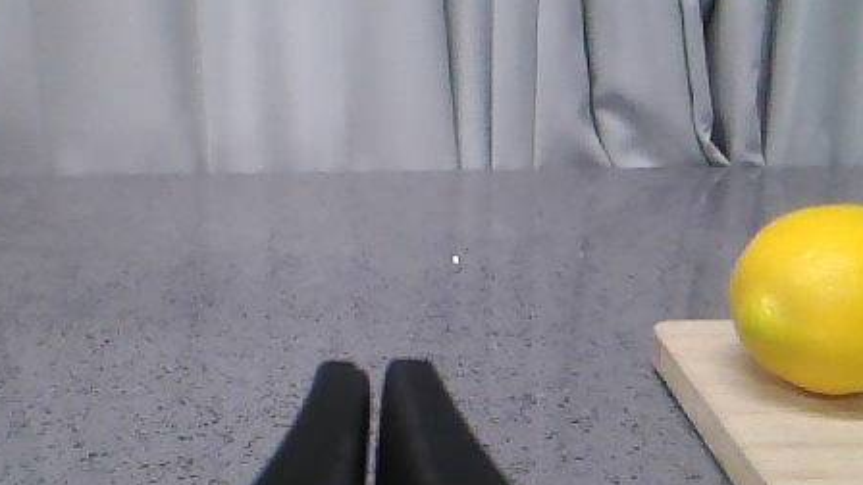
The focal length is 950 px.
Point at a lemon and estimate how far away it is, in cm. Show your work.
Position in the image: (844, 291)
Endpoints: (844, 204), (844, 393)
Size in pixels = 393 - 204 = 189 px
Physical size ≈ 6.5 cm
Distance from the camera = focal length × physical size / size in pixels = 950 × 6.5 / 189 = 32.7 cm
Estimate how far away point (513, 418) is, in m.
0.359
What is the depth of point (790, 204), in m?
0.625
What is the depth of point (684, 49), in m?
0.693
